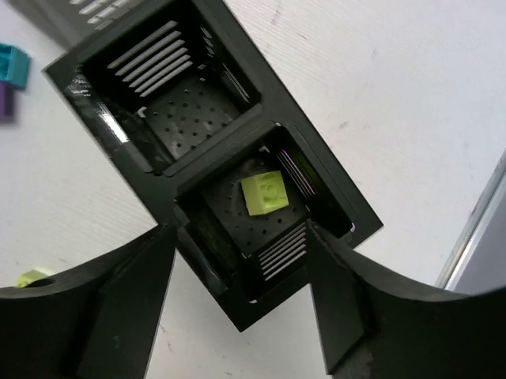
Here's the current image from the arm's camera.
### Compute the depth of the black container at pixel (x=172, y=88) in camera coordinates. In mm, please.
The z-distance from the camera to the black container at pixel (x=172, y=88) is 277 mm.

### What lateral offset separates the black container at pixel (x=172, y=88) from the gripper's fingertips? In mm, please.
Centering the tool tip on the black container at pixel (x=172, y=88) calls for a sideways translation of 67 mm left.

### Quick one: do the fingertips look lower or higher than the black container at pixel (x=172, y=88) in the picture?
In the picture, the fingertips appear lower than the black container at pixel (x=172, y=88).

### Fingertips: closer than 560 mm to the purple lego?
yes

